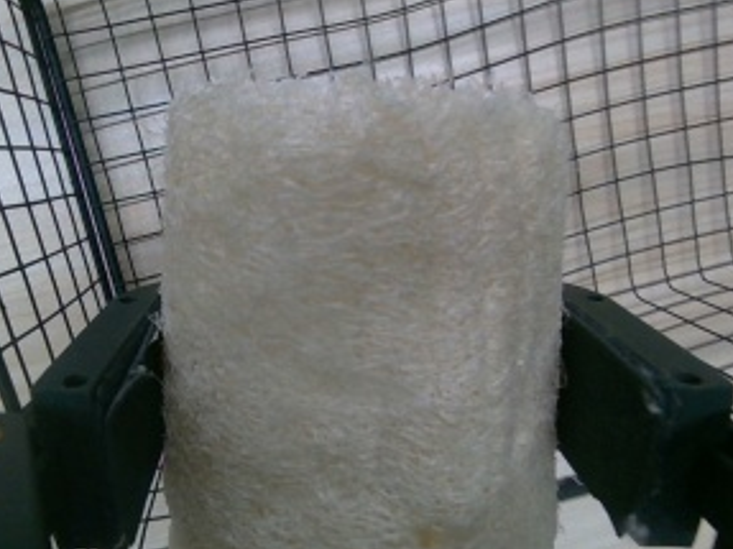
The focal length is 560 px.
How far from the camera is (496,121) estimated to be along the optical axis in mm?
68

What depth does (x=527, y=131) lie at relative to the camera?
7.1 cm

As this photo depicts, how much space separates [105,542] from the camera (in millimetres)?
65

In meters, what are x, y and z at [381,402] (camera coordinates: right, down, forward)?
(0.002, 0.016, 0.069)

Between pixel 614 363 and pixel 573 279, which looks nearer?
pixel 614 363

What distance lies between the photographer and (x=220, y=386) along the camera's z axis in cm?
7.2

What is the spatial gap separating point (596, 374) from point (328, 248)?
0.043 m

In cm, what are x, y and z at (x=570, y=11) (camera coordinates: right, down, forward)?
(6.6, -8.6, 19.0)

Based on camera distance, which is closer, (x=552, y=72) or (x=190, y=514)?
(x=190, y=514)

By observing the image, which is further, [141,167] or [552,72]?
[552,72]

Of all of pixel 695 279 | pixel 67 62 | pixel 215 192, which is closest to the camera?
pixel 215 192

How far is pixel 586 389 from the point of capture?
8.4 cm

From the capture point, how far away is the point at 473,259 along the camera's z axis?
69mm

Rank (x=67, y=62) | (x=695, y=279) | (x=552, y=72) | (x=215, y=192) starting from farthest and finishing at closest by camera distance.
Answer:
1. (x=695, y=279)
2. (x=552, y=72)
3. (x=67, y=62)
4. (x=215, y=192)

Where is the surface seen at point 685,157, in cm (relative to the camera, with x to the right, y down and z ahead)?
(11.1, -4.1, 20.9)

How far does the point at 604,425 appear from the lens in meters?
0.080

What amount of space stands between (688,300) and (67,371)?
220 mm

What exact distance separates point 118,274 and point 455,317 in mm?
136

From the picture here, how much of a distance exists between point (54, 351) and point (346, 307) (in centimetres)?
14.9

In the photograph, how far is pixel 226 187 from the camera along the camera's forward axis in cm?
6.7

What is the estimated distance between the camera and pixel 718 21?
20.2cm

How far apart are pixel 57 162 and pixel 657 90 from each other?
0.201 meters

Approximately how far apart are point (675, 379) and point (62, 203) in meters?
0.168
